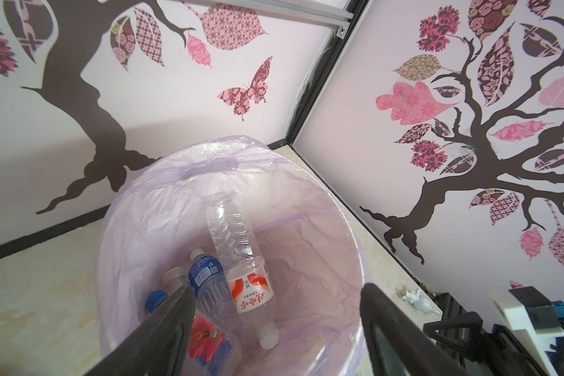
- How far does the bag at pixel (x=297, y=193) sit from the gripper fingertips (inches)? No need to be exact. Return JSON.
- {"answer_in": 10}
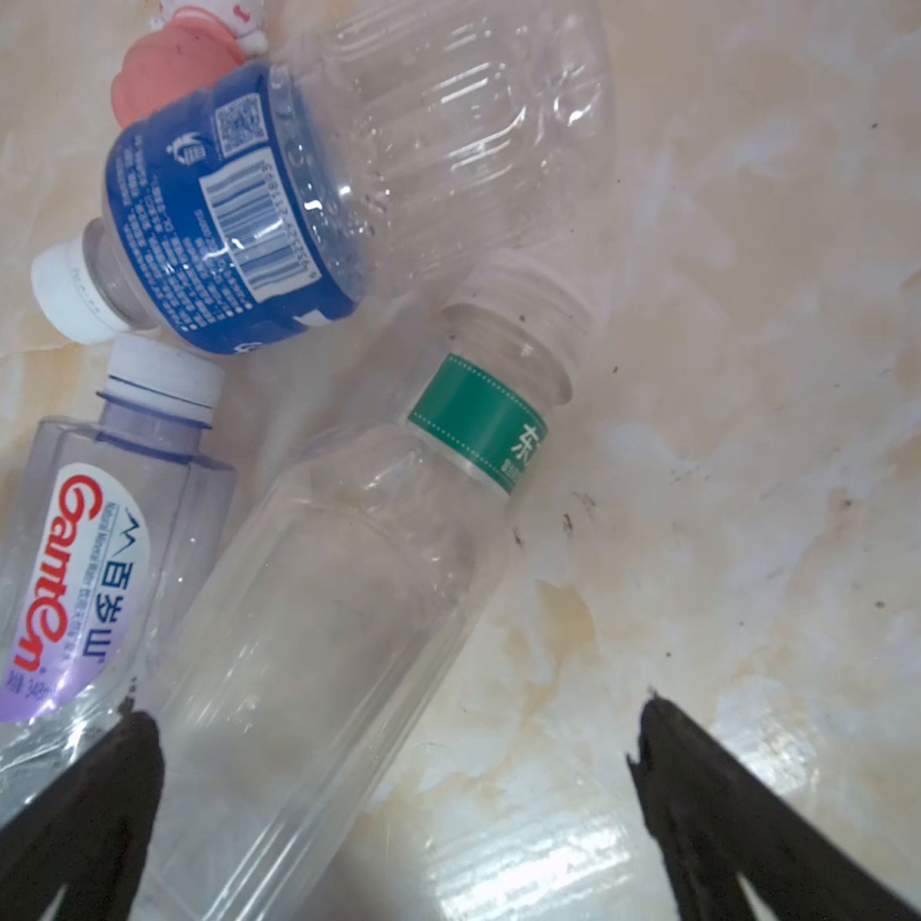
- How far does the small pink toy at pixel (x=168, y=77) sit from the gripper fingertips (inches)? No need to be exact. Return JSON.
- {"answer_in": 8}
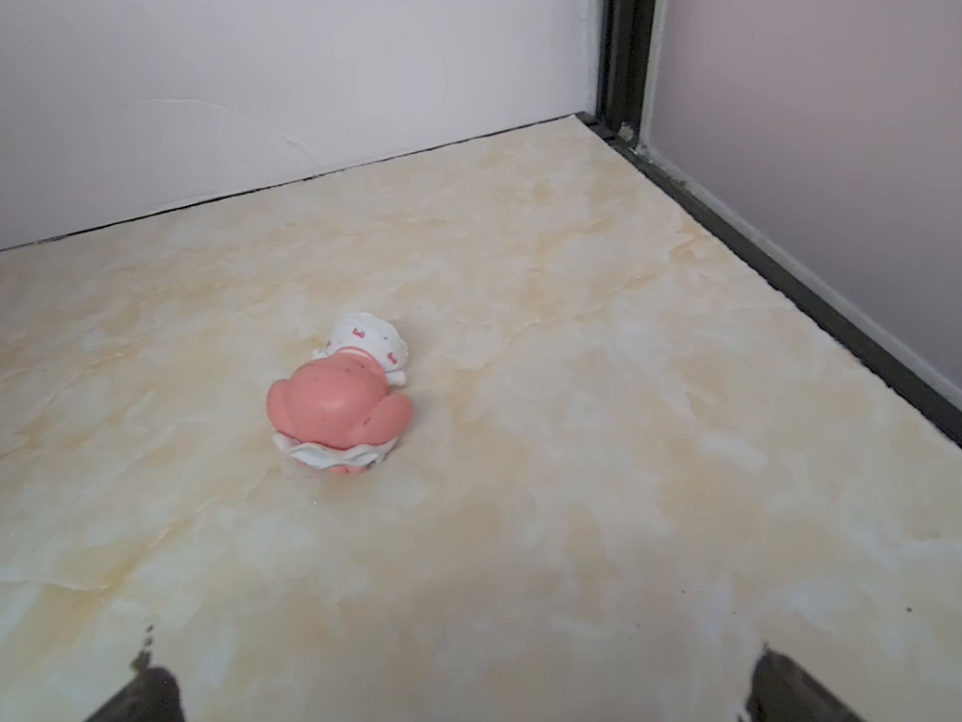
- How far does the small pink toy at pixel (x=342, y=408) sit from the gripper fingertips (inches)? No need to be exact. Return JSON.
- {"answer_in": 6}
